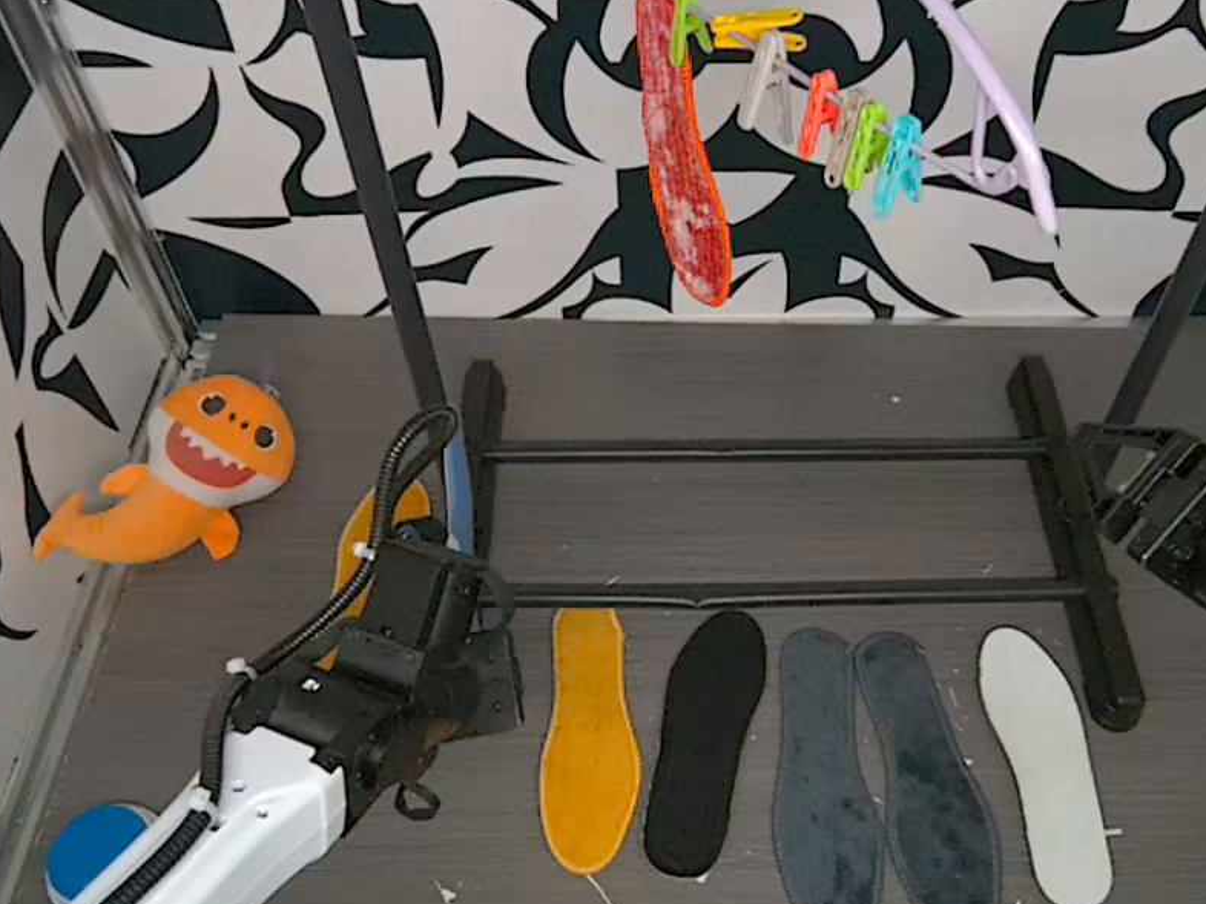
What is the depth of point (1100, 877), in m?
0.867
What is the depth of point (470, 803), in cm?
91.6
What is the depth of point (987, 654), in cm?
97.5
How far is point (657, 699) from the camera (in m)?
0.959
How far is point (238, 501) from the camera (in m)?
1.048
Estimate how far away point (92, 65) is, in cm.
103.1
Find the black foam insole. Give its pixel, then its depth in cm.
(718, 679), 97.9 cm
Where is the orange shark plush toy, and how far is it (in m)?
(223, 444), 1.025 m
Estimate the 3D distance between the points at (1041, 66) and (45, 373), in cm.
93.2
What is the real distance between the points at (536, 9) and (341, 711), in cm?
66.2
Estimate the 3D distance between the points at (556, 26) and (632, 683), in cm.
57.3
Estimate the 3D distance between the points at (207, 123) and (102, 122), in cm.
9.5
